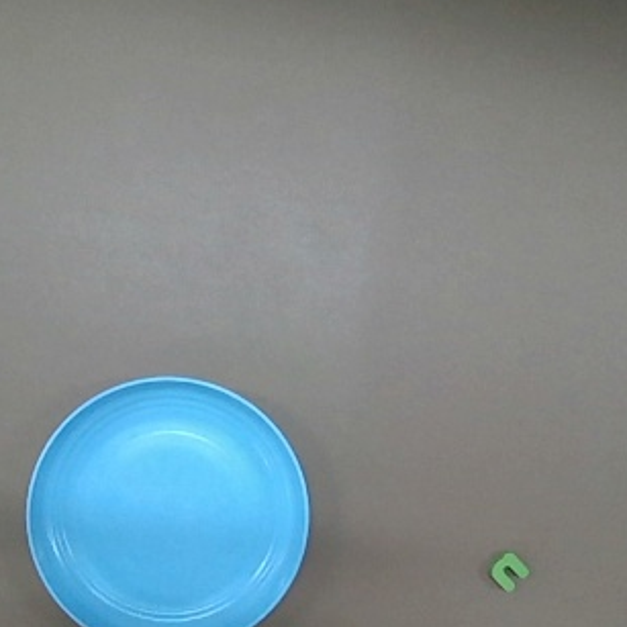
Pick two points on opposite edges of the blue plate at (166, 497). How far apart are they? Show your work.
True span ≈ 19.8 cm
Opposite edges: (27, 516), (307, 516)
Span in the image = 307 − 27 = 280 px
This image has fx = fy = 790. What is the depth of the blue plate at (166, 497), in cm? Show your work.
Depth = focal length × true span / span in the image = 790 × 19.8 / 280 = 55.9 cm
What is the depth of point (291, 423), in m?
0.579
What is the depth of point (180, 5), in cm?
55.4
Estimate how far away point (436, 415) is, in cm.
58.3
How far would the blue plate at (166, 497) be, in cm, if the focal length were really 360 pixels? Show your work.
Depth = focal length × true span / span in the image = 360 × 19.8 / 280 = 25.5 cm
